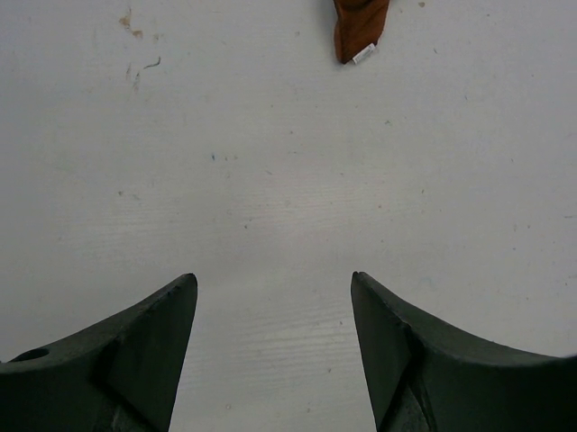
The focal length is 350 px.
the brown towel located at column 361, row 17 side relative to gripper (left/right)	right
